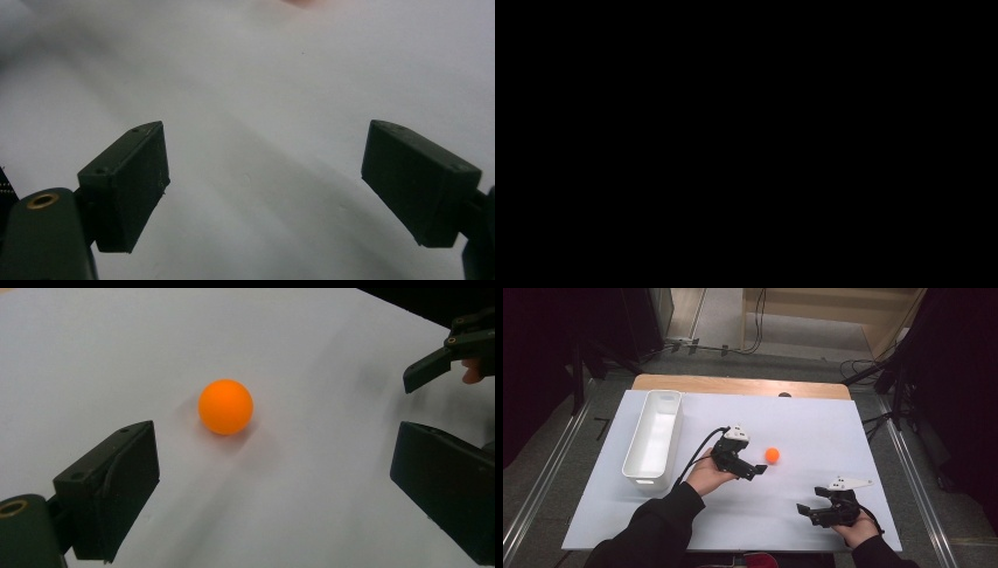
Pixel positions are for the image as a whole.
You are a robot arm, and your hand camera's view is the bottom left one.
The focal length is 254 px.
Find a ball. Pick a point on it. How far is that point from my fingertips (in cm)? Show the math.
Where the fingertips would meet: pixel (270, 432), depth: about 11.2 cm
Ball: pixel (225, 406), depth: about 17.2 cm
Ahead = object depth - fingertip depth = 17.2 - 11.2 = 6.0 cm
Right of the fingertips: about -2.5 cm
Down from the fingertips: about -1.7 cm
Straight-line distance = sqrt(ahead^2 + right^2 + down^2) = sqrt(6.0^2 + (-2.5)^2 + (-1.7)^2) = 6.7 cm
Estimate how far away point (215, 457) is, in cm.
18.6
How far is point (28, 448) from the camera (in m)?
0.17
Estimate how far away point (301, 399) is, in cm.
23.2
